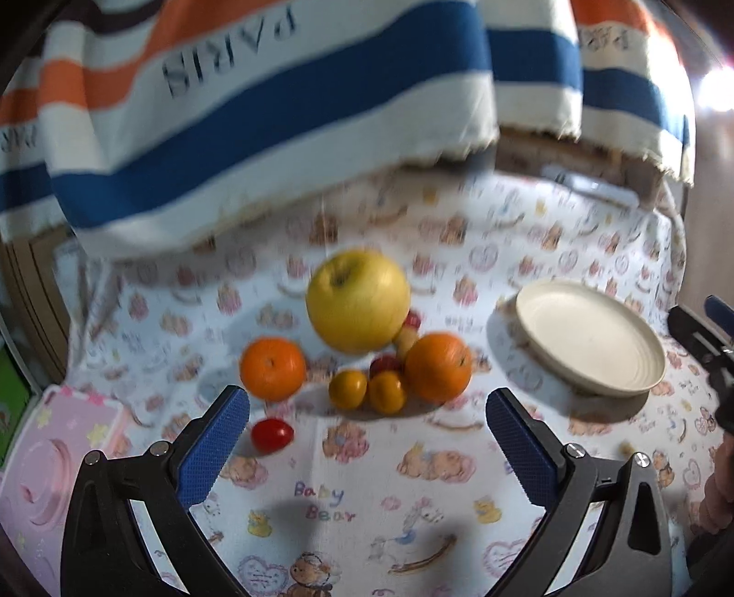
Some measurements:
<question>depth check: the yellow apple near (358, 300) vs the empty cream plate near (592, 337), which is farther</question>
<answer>The empty cream plate</answer>
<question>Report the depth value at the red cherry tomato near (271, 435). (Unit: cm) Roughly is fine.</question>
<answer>About 16 cm</answer>
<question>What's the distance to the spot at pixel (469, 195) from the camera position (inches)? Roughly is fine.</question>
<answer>About 10 in</answer>
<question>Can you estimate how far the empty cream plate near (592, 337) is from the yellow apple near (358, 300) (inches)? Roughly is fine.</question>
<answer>About 10 in</answer>
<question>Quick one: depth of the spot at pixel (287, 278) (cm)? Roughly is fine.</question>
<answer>About 29 cm</answer>
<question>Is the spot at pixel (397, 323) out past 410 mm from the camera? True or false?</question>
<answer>False</answer>
